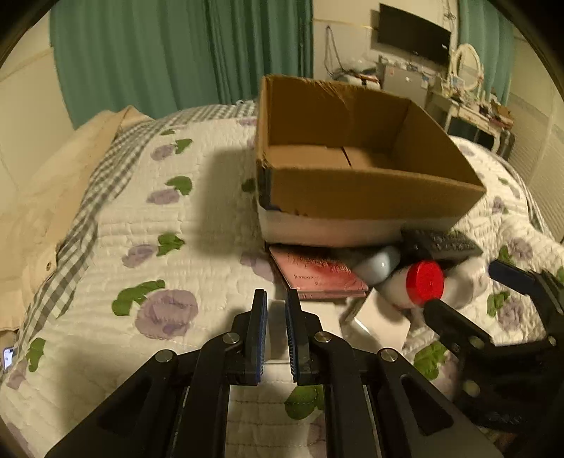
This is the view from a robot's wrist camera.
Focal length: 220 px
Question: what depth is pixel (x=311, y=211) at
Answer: About 143 mm

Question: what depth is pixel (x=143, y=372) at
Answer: About 53 mm

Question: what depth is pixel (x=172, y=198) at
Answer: About 245 mm

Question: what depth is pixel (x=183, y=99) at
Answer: About 1222 mm

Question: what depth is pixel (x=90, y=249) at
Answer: About 193 mm

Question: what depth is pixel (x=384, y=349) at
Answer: About 66 mm

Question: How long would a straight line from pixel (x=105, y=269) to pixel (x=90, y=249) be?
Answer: About 54 mm

